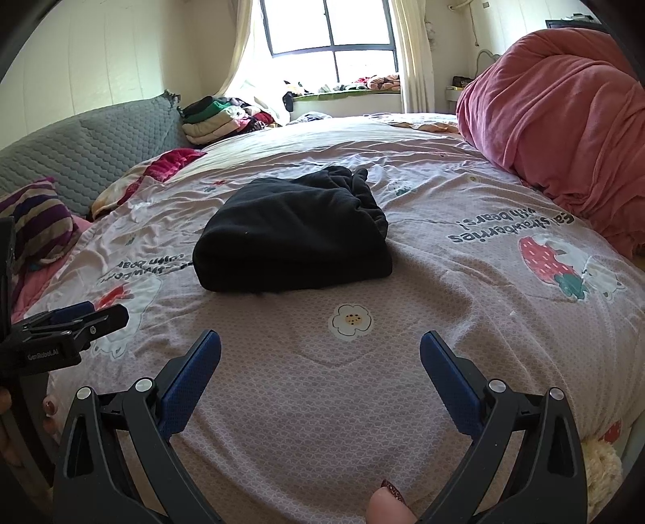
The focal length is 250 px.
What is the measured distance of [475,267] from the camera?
0.637ft

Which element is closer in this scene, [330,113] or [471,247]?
[471,247]

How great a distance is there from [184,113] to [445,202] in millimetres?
2203

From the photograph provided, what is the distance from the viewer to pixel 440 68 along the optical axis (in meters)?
2.00

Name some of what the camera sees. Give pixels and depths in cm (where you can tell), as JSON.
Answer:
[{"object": "big pink quilt", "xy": [564, 133]}, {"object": "black garment", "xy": [292, 234], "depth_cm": 22.2}]

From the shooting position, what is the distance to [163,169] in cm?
91.6

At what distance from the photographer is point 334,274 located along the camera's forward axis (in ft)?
0.73

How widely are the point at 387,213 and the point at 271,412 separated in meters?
0.28

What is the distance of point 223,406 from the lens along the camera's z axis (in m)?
0.14

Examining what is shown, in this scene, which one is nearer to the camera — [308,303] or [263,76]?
[308,303]

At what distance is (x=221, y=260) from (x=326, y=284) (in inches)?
4.05

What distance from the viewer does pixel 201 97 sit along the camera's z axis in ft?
7.21

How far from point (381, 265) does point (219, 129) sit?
6.580 feet

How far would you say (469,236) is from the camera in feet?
0.82

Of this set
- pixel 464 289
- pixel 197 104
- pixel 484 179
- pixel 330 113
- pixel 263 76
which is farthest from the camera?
pixel 330 113

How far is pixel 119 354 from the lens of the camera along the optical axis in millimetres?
185

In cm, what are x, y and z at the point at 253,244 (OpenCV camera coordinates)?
(-5.9, -1.8, 21.3)

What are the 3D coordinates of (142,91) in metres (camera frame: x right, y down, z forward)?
(-1.465, -1.432, 1.252)
